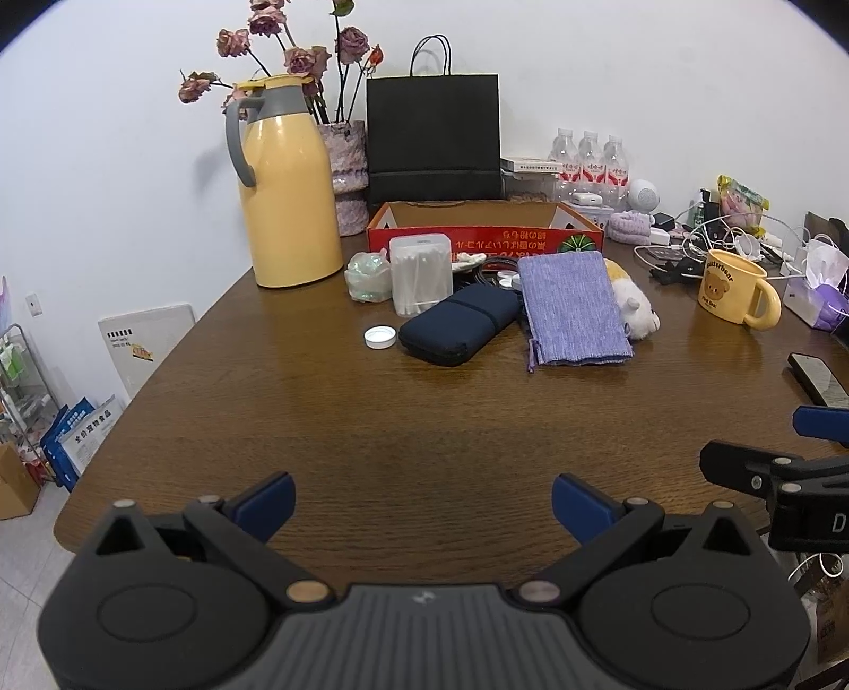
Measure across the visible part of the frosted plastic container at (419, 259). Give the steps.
Actual size ≈ 6.4 cm
Edge pixels: (391, 277), (451, 272)
Size in the image = √((451 − 391)² + (277 − 272)²) = 60 px
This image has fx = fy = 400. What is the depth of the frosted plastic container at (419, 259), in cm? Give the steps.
Distance = focal length × actual size ÷ size in the image = 400 × 6.4 ÷ 60 = 42.7 cm
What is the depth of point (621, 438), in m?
0.26
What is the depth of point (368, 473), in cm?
25.2
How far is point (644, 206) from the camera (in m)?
0.73
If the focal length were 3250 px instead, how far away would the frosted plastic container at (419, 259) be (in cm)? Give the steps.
Distance = focal length × actual size ÷ size in the image = 3250 × 6.4 ÷ 60 = 346.7 cm
